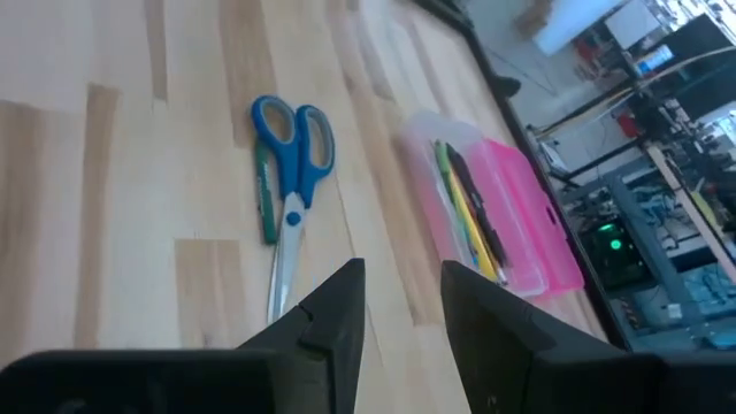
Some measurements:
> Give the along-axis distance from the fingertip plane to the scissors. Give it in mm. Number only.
186
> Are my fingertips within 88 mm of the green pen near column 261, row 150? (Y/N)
N.
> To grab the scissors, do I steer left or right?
left
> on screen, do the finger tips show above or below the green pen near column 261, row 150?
Below.
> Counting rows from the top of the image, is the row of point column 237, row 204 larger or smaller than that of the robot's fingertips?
Smaller.
